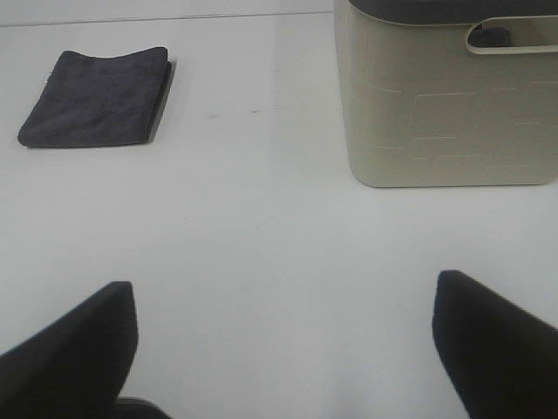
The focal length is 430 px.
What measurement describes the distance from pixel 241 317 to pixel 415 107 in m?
0.229

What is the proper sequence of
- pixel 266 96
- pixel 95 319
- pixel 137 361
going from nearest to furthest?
1. pixel 95 319
2. pixel 137 361
3. pixel 266 96

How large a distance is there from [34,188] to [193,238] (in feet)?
0.663

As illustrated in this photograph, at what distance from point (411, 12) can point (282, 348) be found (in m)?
0.269

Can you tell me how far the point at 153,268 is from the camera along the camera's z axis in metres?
0.416

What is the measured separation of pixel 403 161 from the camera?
1.359 ft

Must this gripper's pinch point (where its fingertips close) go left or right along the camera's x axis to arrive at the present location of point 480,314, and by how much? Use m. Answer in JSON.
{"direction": "right", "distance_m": 0.044}

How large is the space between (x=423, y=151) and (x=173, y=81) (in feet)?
1.189

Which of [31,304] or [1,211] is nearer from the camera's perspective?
[31,304]

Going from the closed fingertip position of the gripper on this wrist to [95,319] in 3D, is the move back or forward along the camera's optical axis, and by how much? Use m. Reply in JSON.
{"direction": "back", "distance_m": 0.024}

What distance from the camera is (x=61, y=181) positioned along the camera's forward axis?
0.495m

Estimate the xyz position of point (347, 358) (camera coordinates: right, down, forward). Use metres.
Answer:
(0.055, 0.131, 0.351)

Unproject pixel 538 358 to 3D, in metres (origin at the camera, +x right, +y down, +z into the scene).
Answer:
(0.045, 0.029, 0.077)

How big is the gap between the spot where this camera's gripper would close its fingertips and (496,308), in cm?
5.4

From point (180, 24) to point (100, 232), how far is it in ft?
1.300

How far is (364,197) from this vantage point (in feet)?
1.486

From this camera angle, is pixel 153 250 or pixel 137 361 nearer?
pixel 137 361

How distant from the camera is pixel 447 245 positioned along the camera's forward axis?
411 millimetres

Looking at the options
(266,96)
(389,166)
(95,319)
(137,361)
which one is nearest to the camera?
(95,319)

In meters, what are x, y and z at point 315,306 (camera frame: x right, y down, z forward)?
(0.031, 0.098, 0.381)

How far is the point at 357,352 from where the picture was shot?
354mm

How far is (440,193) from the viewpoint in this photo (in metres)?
0.449

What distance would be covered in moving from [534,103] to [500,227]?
4.94 inches

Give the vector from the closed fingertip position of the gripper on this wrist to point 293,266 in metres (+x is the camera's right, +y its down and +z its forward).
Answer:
(0.013, 0.036, 0.287)

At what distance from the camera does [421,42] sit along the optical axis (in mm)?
305

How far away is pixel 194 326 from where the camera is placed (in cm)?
37.7
